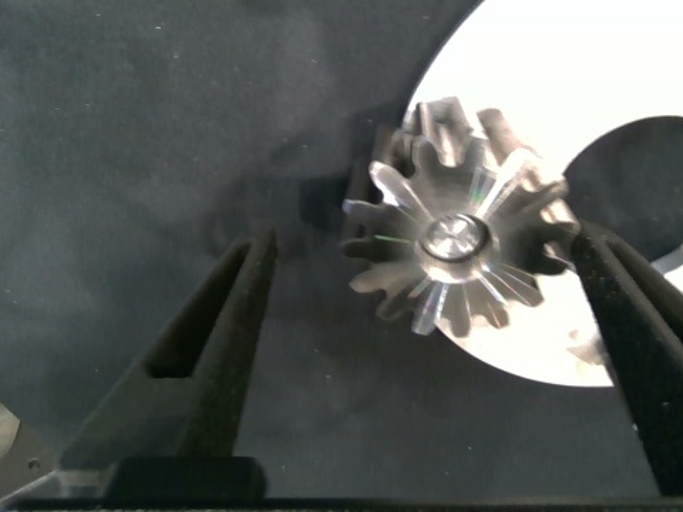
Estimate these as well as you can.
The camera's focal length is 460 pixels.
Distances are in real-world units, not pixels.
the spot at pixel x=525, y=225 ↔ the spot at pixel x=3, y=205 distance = 16 cm
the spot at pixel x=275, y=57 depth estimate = 12 cm
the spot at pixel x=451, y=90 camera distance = 11 cm
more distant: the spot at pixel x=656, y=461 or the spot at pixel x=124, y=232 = the spot at pixel x=124, y=232
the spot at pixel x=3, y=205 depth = 16 cm
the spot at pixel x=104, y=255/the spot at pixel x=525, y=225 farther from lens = the spot at pixel x=104, y=255
